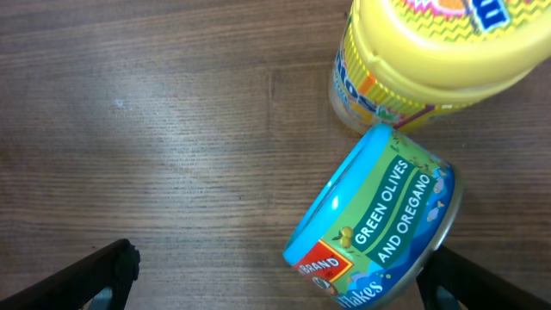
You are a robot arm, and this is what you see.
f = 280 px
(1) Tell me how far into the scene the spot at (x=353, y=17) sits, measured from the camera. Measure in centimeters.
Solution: 9.1
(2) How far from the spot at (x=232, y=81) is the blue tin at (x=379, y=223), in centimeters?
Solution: 12.7
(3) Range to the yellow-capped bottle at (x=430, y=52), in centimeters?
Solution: 7.4
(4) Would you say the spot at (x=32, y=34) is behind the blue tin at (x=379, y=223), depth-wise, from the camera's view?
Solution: yes
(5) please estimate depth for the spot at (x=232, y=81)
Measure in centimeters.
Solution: 17.6
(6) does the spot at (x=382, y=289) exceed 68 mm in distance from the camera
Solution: yes
